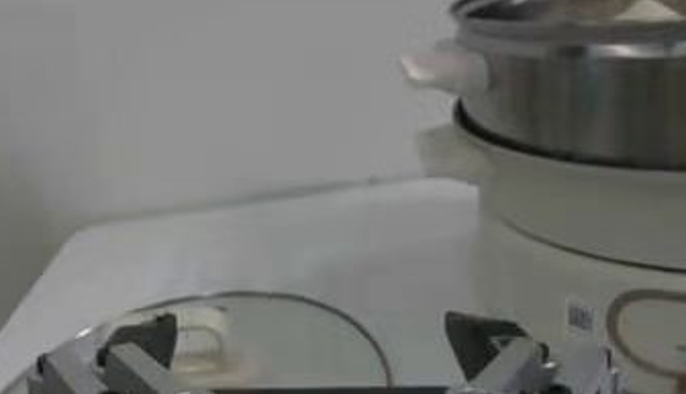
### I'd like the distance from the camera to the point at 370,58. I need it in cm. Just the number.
73.6

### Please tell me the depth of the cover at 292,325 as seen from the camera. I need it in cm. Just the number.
51.3

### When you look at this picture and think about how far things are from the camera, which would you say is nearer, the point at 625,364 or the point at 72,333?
point at 625,364

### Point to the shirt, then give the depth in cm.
Not in view.

